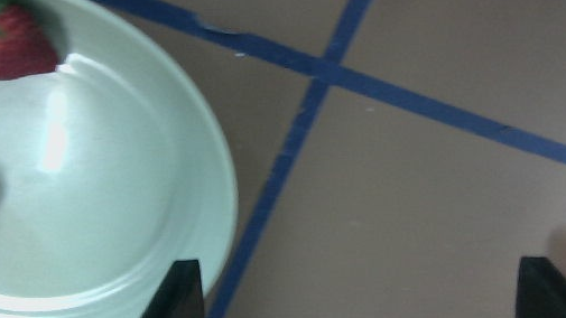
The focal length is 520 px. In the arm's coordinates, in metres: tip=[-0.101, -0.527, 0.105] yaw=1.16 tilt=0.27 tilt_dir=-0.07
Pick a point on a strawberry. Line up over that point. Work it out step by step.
Strawberry: at (1, 44)
Going straight down, the gripper lands at: (328, 123)
Error right in the image: about -0.128 m
Error up in the image: about 0.052 m
Image right, in the arm's axes = (cos(yaw), sin(yaw)) = (cos(1.16), sin(1.16)) = (0.399, 0.917)
Image up, in the arm's axes = (-sin(yaw), cos(yaw)) = (-0.917, 0.399)
Move = error right * image right + error up * image up = -0.128 * (0.399, 0.917) + 0.052 * (-0.917, 0.399) = (-0.099, -0.097) m
Goal = tip + move = (-0.101, -0.527) + (-0.099, -0.097) = (-0.200, -0.624) m
Length of the move = sqrt((-0.099)^2 + (-0.097)^2) = 0.139 m
Lined up before moving (within 0.02 m)? 0.139 >= 0.02, so no
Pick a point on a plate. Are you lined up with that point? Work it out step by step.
Plate: at (99, 161)
Going straight down, the gripper lands at: (328, 123)
Error right in the image: about -0.109 m
Error up in the image: about -0.010 m
Image right, in the arm's axes = (cos(yaw), sin(yaw)) = (cos(1.16), sin(1.16)) = (0.399, 0.917)
Image up, in the arm's axes = (-sin(yaw), cos(yaw)) = (-0.917, 0.399)
Move = error right * image right + error up * image up = -0.109 * (0.399, 0.917) + (-0.010) * (-0.917, 0.399) = (-0.034, -0.104) m
Goal = tip + move = (-0.101, -0.527) + (-0.034, -0.104) = (-0.135, -0.631) m
Length of the move = sqrt((-0.034)^2 + (-0.104)^2) = 0.109 m
Lined up (within 0.02 m)? 0.109 >= 0.02, so no
